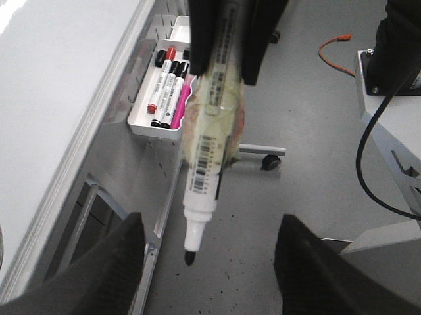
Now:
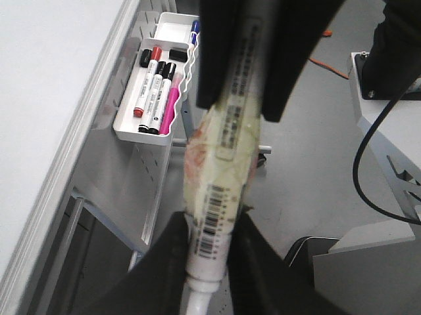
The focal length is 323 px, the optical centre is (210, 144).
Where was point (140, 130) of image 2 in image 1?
[153, 124]
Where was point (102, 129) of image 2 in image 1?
[117, 123]
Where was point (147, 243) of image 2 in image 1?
[159, 237]
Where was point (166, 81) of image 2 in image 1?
[178, 79]
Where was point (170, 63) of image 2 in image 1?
[183, 63]
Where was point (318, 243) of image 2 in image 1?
[332, 244]
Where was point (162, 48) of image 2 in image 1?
[177, 48]
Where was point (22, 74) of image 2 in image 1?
[44, 66]
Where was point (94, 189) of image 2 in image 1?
[108, 178]
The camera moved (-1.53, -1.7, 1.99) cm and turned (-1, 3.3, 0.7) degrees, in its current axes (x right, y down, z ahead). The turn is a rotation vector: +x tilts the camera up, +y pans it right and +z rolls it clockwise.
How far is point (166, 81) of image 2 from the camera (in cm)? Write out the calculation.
Match in image 1: (178, 79)
Lens distortion: small
Corrected for the turn = (178, 79) rotated by (1, -3.3, -0.7) degrees = (158, 73)
Shift in x = 158 - 166 = -8 px, too small to triangulate
Depth by eye ~ 52.3 cm
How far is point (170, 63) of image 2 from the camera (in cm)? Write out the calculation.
Match in image 1: (183, 63)
Lens distortion: small
Corrected for the turn = (183, 63) rotated by (1, -3.3, -0.7) degrees = (163, 57)
Shift in x = 163 - 170 = -7 px, too small to triangulate
Depth by eye ~ 54.4 cm
